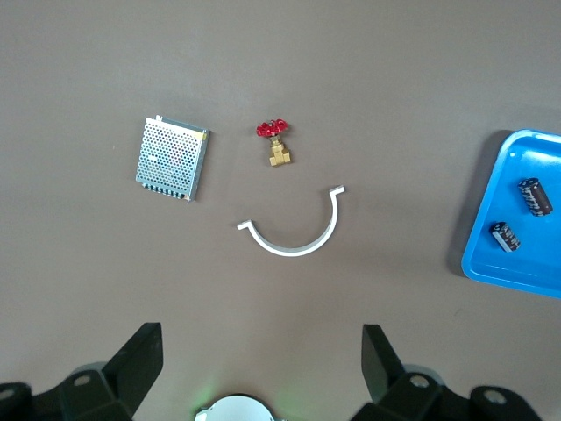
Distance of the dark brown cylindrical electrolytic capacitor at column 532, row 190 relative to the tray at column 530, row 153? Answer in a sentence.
My estimate is 2.6 inches.
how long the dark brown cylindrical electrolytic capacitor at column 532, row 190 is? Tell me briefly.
Probably 2.6 inches.
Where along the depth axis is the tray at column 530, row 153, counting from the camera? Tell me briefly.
Roughly 22.3 inches.
